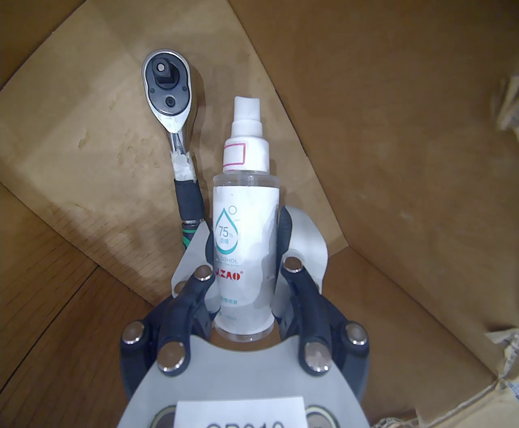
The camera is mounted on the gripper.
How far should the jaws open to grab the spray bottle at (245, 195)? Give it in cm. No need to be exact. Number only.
4
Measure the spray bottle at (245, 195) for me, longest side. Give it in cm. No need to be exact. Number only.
14
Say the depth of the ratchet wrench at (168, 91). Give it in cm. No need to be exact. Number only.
12
